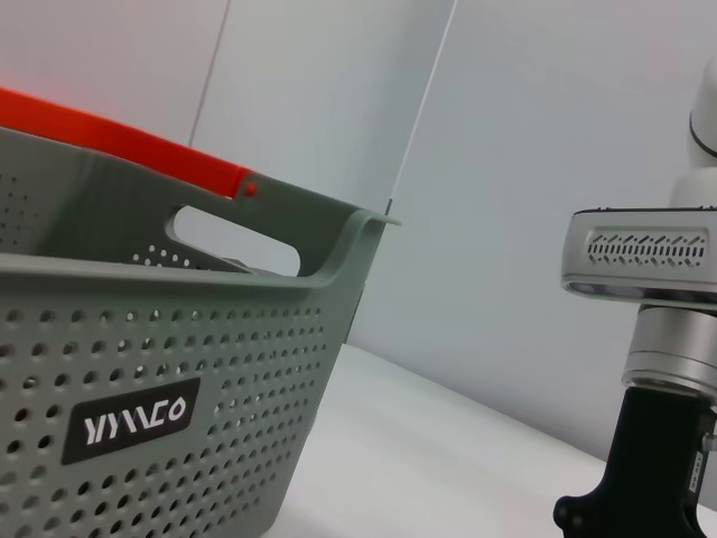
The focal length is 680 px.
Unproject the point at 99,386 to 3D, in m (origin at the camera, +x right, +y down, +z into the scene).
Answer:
(-0.081, 0.036, 0.220)

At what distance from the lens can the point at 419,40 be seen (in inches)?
33.02

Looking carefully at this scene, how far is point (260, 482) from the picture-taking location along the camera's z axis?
1.123ft

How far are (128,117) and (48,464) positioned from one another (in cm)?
34.8

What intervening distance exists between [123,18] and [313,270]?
22.9cm

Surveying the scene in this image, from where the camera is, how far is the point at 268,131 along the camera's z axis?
649mm

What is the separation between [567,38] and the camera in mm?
823

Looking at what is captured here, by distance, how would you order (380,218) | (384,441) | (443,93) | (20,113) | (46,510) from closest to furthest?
(46,510), (380,218), (20,113), (384,441), (443,93)

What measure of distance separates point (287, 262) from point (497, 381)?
12.05 inches

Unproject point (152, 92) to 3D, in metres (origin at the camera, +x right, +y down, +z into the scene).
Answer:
(-0.149, -0.137, 0.518)

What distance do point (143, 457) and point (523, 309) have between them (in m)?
0.663

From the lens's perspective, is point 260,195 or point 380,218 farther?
point 260,195

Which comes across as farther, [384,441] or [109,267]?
[384,441]

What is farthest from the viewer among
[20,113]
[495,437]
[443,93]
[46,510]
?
[443,93]

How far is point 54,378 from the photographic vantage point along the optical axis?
205 millimetres

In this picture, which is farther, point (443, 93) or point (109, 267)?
point (443, 93)

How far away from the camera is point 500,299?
0.858 metres

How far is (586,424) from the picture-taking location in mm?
819

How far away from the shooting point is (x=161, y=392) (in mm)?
246

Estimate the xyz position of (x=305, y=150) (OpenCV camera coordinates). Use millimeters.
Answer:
(-48, -128, 711)

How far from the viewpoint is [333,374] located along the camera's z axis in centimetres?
75.8

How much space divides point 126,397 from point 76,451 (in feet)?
0.073

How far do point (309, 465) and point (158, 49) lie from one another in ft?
1.078
